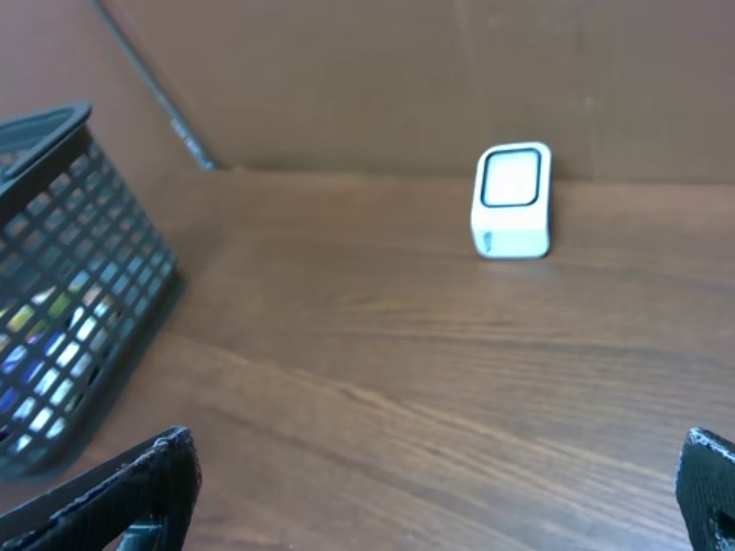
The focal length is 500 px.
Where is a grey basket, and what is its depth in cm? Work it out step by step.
Position in the image: (60, 253)
Endpoints: (62, 109), (62, 452)
Span in the image = 452 - 109 = 343 px
Real span ≈ 42.7 cm
Distance = focal length × real span / span in the image = 500 × 42.7 / 343 = 62.2 cm
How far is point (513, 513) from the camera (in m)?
0.410
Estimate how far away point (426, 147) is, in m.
0.770
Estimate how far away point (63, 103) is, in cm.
93.7
